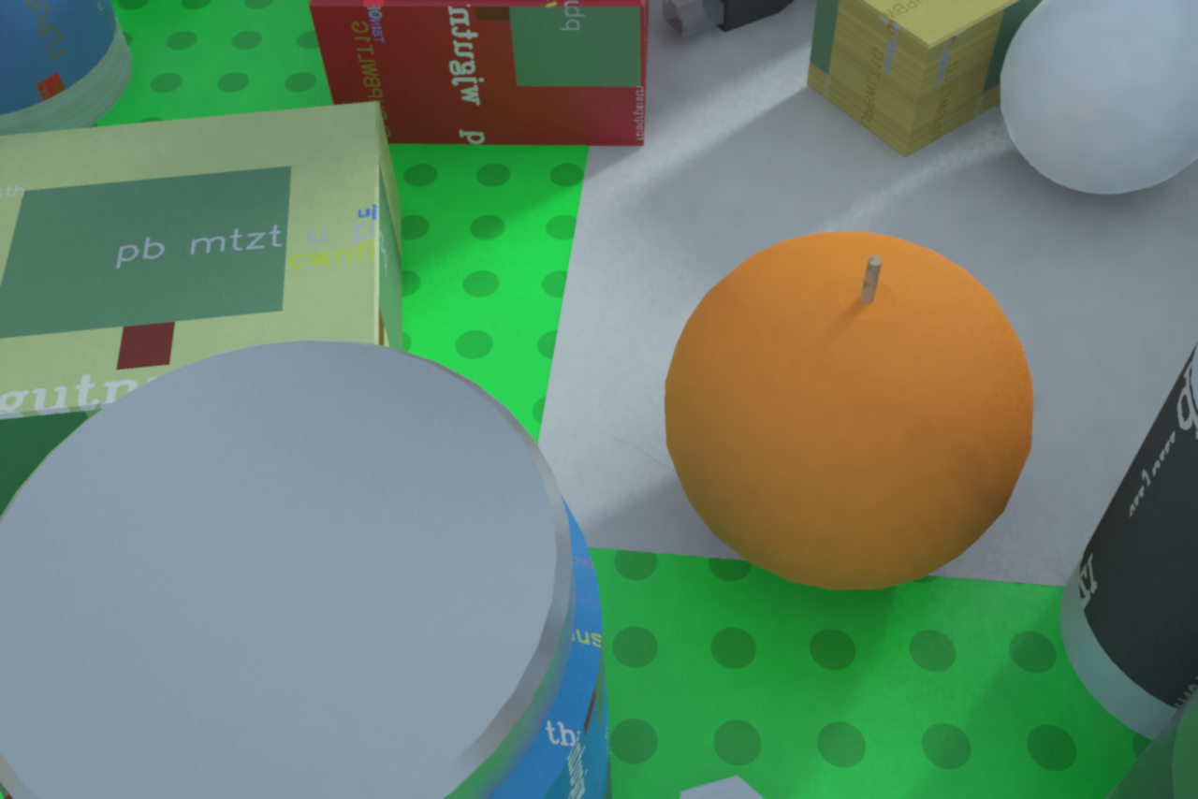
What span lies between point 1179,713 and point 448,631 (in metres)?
0.117

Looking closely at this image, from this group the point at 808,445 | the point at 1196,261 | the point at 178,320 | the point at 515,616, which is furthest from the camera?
the point at 1196,261

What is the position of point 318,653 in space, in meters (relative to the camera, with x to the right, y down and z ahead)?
(-0.036, 0.032, 0.161)

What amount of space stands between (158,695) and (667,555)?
0.140 m

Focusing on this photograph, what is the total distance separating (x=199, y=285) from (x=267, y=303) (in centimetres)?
1.7

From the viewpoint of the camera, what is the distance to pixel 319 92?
37.9 centimetres

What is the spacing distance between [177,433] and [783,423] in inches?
4.10

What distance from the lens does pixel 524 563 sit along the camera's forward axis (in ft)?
0.550

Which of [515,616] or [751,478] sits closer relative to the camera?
[515,616]

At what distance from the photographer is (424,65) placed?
0.339 meters

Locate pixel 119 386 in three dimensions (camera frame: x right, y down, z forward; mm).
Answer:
(-101, -3, 264)

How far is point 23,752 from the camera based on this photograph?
0.154 metres

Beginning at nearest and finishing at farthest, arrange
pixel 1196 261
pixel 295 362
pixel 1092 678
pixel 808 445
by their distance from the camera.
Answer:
1. pixel 295 362
2. pixel 808 445
3. pixel 1092 678
4. pixel 1196 261

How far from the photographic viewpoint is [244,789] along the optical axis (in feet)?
0.493

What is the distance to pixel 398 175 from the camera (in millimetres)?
355

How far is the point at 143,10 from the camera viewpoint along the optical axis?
15.99 inches

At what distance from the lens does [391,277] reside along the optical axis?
1.008 ft

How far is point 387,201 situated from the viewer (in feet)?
1.037

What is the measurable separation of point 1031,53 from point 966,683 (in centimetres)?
15.9

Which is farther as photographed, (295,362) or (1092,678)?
(1092,678)

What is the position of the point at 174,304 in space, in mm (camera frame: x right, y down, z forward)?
(-94, -21, 278)

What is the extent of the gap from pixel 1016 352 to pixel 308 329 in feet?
0.479
